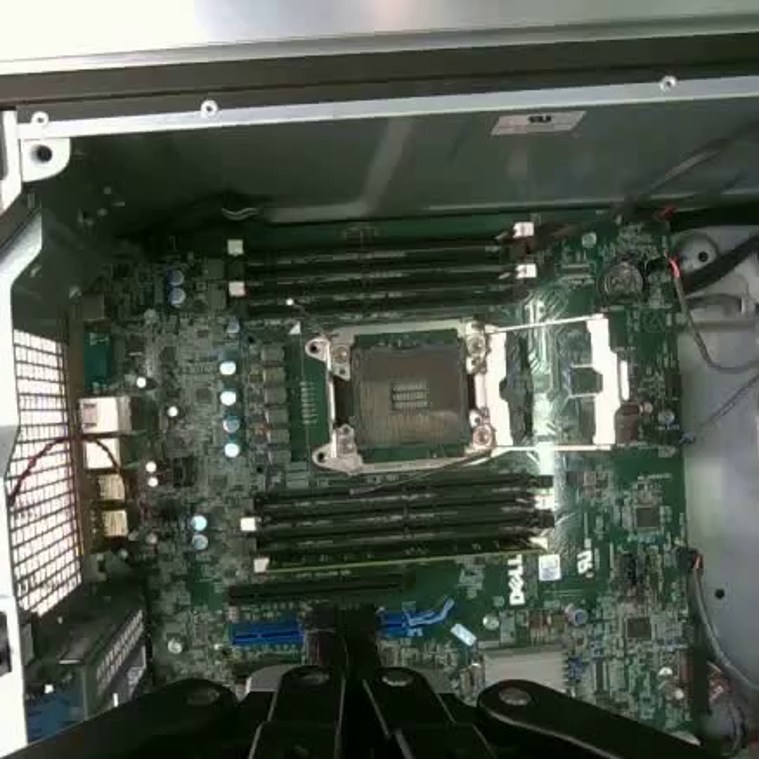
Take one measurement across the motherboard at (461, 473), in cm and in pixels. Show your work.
Real size ≈ 30.6 cm
Edges: (87, 473), (681, 473)
Apparent size = 681 - 87 = 594 px
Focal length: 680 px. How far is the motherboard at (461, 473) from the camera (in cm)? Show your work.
Depth = focal length · real size / apparent size = 680 · 30.6 / 594 = 35.0 cm
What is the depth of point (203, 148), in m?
0.22
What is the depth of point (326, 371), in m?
0.35
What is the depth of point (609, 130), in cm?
24.6
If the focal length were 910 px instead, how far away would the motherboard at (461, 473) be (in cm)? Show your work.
Depth = focal length · real size / apparent size = 910 · 30.6 / 594 = 46.9 cm
